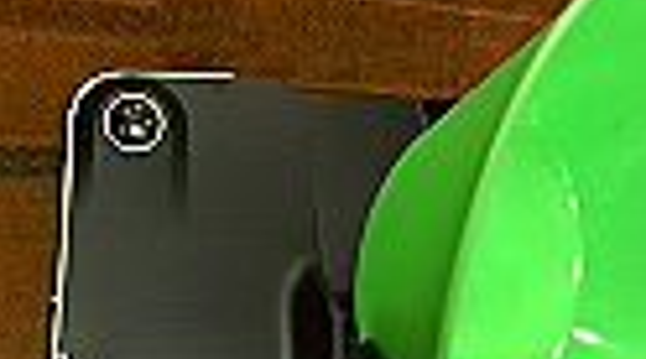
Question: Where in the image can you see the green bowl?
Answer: (565,189)

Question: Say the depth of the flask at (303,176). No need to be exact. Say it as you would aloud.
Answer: not in this picture

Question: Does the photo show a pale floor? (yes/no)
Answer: no

